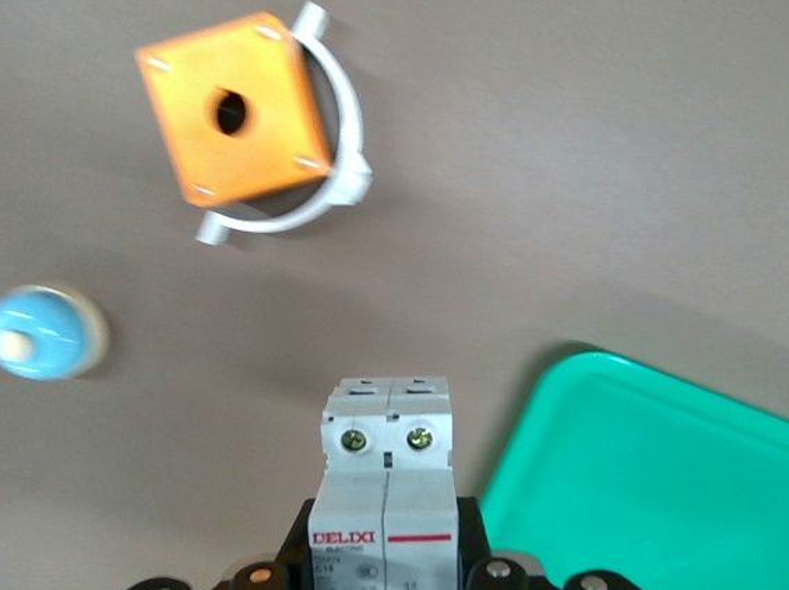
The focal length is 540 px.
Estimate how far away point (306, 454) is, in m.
0.384
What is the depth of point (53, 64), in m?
0.323
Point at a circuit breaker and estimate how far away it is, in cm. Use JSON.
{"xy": [387, 516], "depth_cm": 12.9}
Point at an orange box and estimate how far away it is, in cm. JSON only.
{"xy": [235, 110], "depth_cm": 27.2}
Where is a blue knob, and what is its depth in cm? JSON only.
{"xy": [35, 334], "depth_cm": 33.0}
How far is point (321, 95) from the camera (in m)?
0.314
